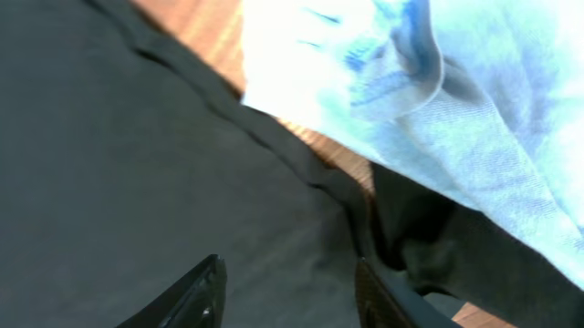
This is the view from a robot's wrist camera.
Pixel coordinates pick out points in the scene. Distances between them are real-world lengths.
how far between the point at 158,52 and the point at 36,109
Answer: 12.0 cm
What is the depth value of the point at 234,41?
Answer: 15.7 cm
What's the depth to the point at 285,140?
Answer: 17.2 cm
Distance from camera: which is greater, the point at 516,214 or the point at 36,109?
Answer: The point at 36,109
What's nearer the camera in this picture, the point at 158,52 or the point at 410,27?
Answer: The point at 410,27
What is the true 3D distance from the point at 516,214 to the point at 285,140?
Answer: 11.5 cm
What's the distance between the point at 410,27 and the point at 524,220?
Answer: 9.5 cm
